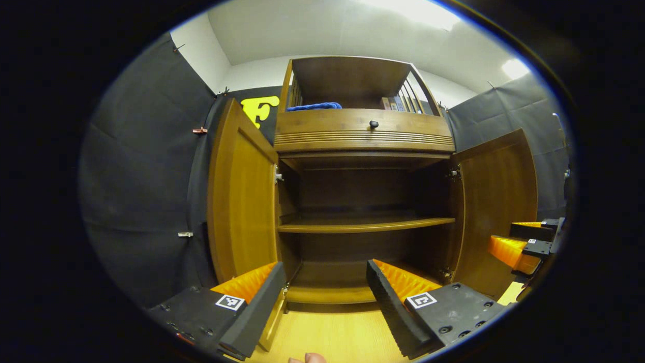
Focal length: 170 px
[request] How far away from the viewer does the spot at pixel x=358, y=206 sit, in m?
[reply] approximately 0.799 m
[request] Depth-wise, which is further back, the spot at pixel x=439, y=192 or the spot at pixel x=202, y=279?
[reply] the spot at pixel x=202, y=279
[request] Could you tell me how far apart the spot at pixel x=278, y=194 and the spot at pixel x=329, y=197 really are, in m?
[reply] approximately 0.387 m
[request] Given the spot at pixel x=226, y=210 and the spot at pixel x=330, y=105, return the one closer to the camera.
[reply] the spot at pixel x=226, y=210
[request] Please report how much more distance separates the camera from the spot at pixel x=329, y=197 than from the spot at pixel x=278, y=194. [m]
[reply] approximately 0.348 m
